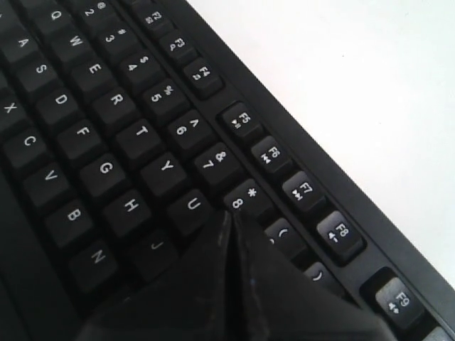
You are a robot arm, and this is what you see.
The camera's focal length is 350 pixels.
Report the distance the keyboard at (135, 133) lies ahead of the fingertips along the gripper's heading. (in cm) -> 3.5 cm
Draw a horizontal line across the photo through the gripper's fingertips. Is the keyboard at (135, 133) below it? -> No
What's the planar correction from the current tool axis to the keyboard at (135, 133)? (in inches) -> Left 1.5 in; up 1.3 in
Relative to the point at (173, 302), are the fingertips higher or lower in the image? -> Higher
